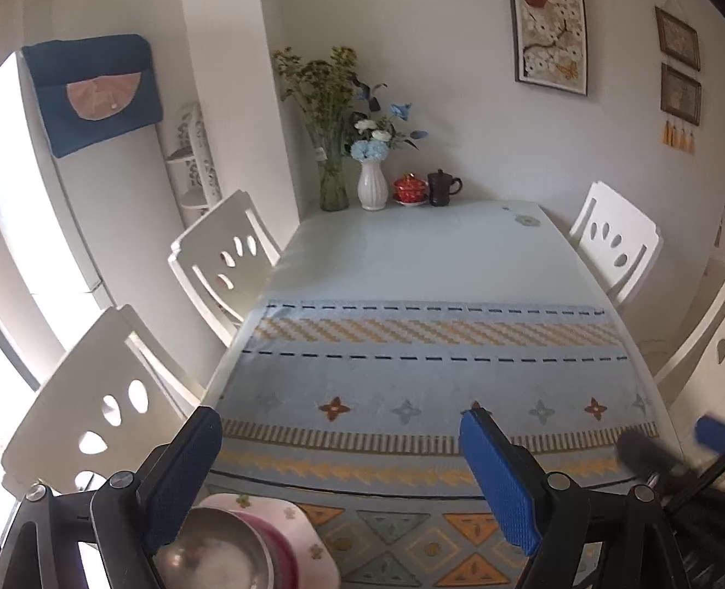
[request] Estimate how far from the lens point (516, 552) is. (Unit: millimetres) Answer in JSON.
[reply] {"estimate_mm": 264}
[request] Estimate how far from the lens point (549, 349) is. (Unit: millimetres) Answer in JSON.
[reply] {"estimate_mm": 509}
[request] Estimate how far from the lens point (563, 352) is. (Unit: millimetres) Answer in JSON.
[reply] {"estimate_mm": 500}
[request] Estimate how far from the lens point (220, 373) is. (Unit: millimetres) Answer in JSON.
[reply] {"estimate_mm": 519}
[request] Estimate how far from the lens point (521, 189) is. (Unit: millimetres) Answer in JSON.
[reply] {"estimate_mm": 1026}
